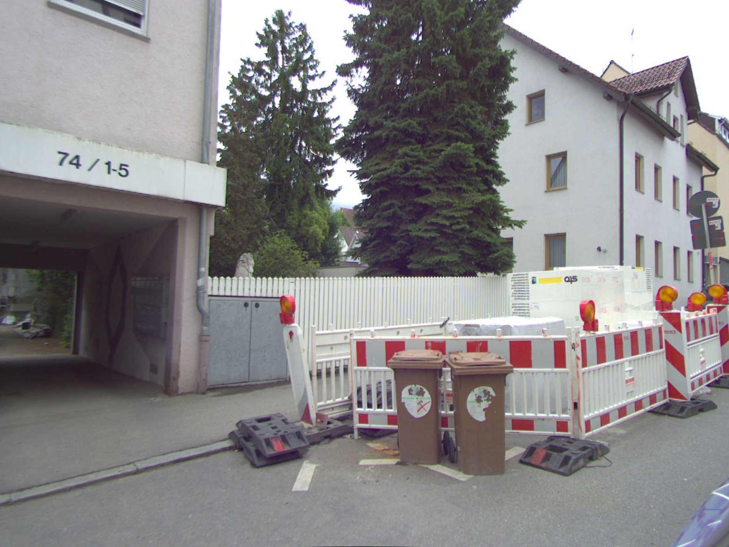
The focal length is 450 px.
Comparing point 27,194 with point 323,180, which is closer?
point 27,194

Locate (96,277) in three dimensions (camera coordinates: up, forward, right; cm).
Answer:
(-11, 1149, -681)

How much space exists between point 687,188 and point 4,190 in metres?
23.4

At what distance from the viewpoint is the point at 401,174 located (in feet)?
34.9

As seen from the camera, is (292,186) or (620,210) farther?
(292,186)

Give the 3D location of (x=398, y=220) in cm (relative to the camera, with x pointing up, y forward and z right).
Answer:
(125, 1117, 86)

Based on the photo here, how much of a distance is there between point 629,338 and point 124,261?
29.1ft

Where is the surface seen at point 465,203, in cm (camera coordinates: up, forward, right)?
(157, 1046, 234)

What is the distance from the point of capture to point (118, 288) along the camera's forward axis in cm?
948

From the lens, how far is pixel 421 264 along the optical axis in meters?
10.6

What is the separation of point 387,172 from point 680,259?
50.9ft

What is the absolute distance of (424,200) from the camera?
1052cm

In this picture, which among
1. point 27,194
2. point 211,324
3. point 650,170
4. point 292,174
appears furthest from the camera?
point 292,174

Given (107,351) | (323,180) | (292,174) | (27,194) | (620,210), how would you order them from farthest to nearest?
(323,180) → (292,174) → (620,210) → (107,351) → (27,194)

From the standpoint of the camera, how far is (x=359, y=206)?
13.2m

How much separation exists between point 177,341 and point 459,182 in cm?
726

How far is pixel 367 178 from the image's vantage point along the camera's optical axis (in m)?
11.3

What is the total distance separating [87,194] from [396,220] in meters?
7.09

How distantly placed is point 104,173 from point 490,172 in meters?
8.97

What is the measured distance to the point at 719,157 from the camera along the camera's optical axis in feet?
79.3

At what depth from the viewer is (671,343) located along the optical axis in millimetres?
5509

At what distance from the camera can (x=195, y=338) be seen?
617 centimetres

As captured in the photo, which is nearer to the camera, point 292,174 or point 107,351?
point 107,351
